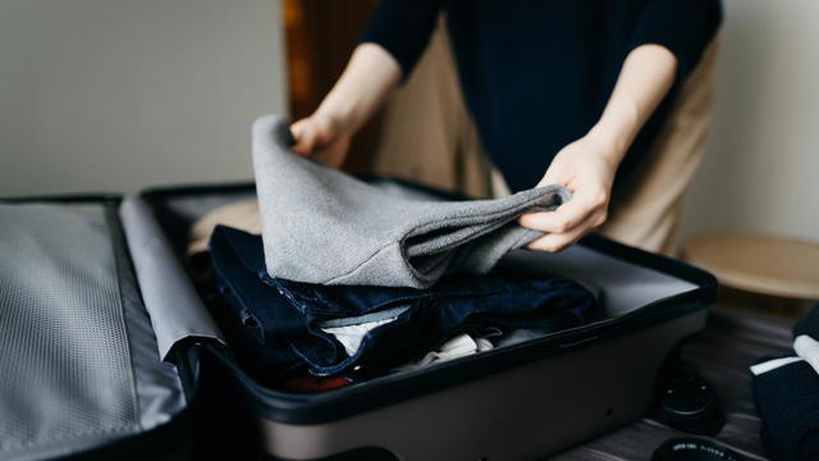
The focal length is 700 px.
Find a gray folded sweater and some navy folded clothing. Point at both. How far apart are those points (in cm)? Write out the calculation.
Gray folded sweater: at (374, 223), depth ≈ 74.8 cm
Navy folded clothing: at (406, 311), depth ≈ 69.7 cm
Difference in the image plane ≈ 9.5 cm
Depth difference = 74.8 − 69.7 = 5.1 cm
Total distance = √(difference in the image plane² + depth difference²) = √(9.5² + 5.1²) = 10.8 cm
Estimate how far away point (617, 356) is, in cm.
76.1
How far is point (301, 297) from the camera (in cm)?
71.1
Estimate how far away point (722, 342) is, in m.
0.969
